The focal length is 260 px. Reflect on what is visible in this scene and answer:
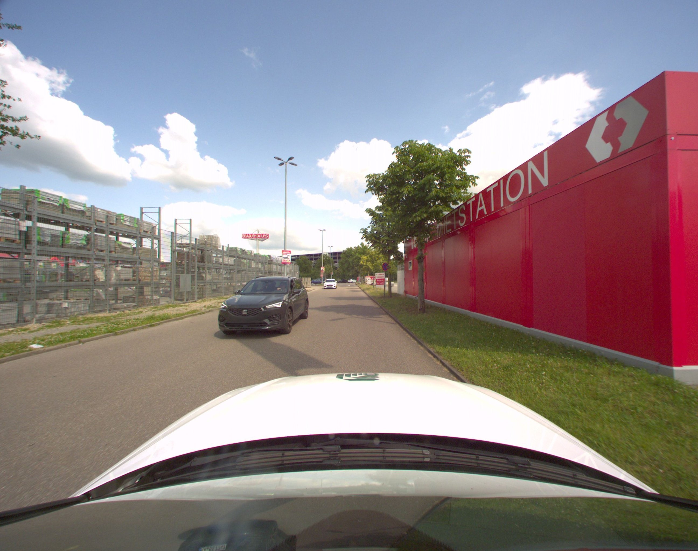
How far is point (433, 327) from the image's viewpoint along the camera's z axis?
7.06 meters

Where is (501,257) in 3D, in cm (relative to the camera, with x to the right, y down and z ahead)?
(362, -39, 639)

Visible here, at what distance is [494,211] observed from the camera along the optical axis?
21.9 feet

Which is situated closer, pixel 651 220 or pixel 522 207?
pixel 651 220

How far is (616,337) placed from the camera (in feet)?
12.0

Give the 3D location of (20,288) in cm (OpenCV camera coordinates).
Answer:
(-1039, 43, 813)

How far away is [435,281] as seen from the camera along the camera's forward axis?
445 inches

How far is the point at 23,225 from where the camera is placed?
8.58 metres

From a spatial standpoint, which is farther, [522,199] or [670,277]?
[522,199]

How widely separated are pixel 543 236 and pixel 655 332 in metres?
2.31

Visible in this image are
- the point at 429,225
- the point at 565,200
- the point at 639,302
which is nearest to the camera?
the point at 639,302

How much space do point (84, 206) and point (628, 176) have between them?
16331mm

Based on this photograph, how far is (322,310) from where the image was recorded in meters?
12.9

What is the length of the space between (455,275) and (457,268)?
0.93 ft

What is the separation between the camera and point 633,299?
3.43 meters

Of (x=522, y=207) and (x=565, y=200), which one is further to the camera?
(x=522, y=207)

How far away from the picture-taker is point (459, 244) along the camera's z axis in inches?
348

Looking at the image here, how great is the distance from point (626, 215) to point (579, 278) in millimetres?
1118

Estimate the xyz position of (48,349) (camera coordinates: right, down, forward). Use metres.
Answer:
(-7.04, 1.72, 6.02)

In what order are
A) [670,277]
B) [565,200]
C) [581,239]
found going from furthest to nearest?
[565,200] → [581,239] → [670,277]

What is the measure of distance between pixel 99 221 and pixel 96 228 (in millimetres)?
1339

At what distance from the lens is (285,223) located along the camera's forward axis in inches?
944

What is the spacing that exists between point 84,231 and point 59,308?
9.76 feet
